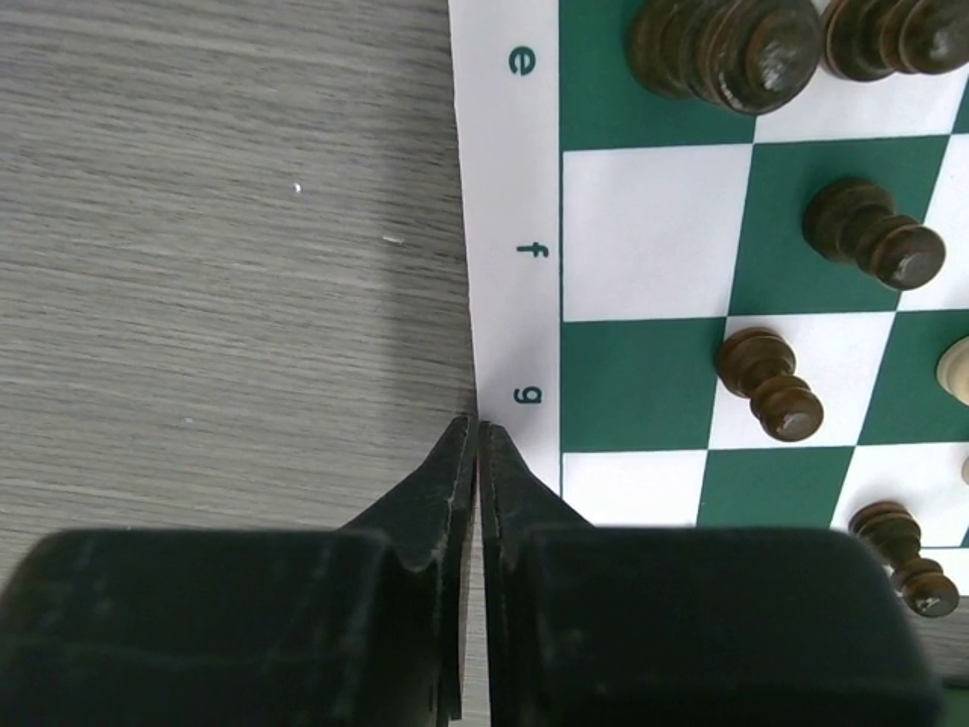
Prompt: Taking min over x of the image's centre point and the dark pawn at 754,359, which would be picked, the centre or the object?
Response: the centre

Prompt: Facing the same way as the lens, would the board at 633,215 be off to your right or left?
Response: right

